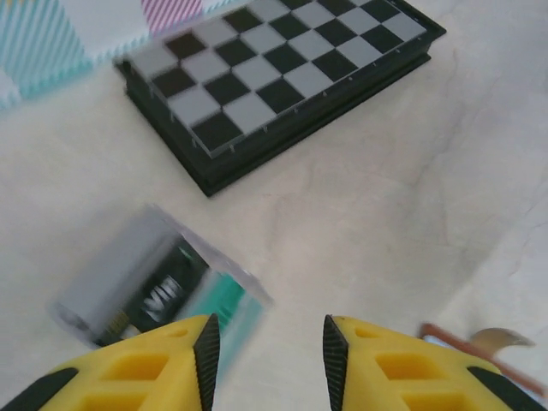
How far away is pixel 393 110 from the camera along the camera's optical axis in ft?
1.326

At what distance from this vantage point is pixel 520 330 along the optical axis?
11.67 inches

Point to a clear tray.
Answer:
(116, 270)

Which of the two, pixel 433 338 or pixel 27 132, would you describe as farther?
pixel 27 132

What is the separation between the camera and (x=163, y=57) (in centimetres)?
36.2

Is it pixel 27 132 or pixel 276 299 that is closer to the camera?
pixel 276 299

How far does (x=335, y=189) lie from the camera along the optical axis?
34.9 cm

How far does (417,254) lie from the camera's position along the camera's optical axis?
0.322m

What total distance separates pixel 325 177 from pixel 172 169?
0.160 m

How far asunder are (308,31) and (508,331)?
1.207 ft

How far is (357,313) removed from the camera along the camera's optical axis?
11.60 inches

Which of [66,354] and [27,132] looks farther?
[27,132]

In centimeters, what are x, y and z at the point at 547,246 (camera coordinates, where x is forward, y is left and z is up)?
(33.5, -28.1, -4.0)

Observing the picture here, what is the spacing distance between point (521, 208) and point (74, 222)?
1.490 ft

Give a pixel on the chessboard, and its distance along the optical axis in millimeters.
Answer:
[274, 78], 359 millimeters

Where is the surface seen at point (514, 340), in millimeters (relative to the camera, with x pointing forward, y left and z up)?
(258, -190, -104)

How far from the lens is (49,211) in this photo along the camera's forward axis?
0.319 metres

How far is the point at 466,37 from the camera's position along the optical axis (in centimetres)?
47.5

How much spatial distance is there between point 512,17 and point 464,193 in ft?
1.132

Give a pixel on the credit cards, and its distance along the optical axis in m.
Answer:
(224, 304), 0.256 m
